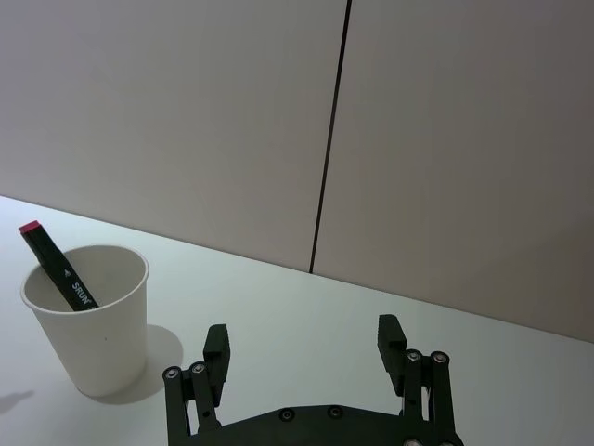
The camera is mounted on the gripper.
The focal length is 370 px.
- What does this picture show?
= A black robot gripper is held open over a white surface, with a white cup holding a dark marker off to the left.
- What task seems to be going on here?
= Possibly putting a marker in a cup or taking it out
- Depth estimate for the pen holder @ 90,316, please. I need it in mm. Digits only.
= 255
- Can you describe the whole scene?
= A plain white surface meets a pale wall or panel that has a thin dark line running down it. On the left is a white cup with a dark marker leaning inside it. The two black fingers of a gripper reach in from the bottom edge, open and empty.
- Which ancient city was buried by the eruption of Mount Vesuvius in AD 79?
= Pompeii
